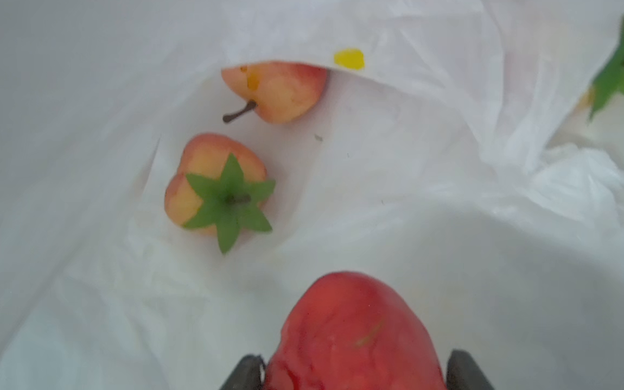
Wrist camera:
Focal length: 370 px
Give me the depth of point (x=574, y=251). Give it in m.
0.130 metres

Under 0.3 metres from the camera, point (x=612, y=206)? Return a boolean.
true

How far away from the viewer does point (x=352, y=163) sit in m?
0.189 metres

What's the front-to-back distance from point (x=418, y=353) to point (x=586, y=387), relative to the camera in m?
0.042 metres

Depth-wise, point (x=600, y=294) or point (x=150, y=300): which comes first?
point (x=600, y=294)

